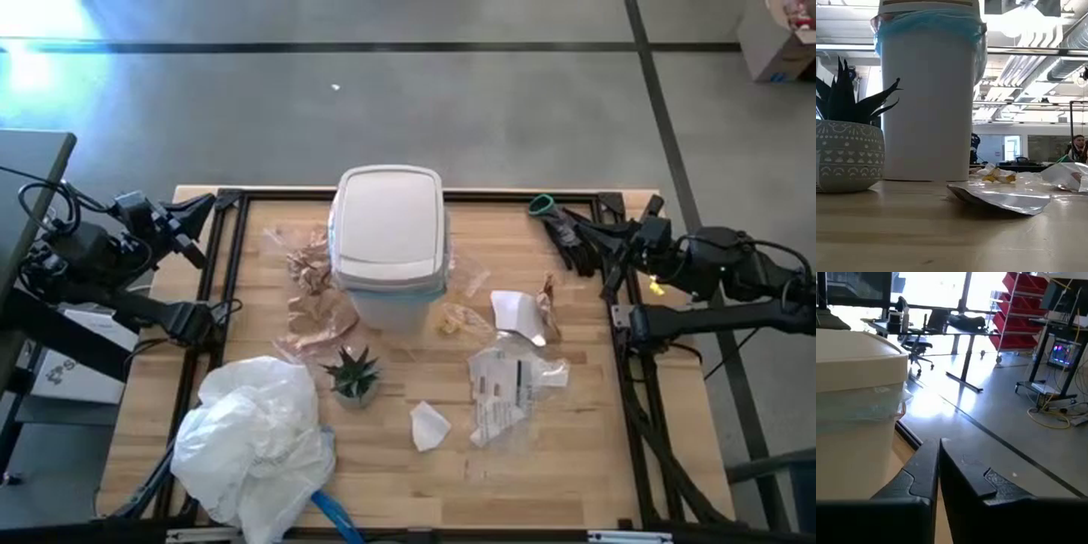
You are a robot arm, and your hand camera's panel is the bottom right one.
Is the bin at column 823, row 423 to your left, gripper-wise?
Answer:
Yes
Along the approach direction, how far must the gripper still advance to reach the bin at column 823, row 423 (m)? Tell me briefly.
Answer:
0.196 m more.
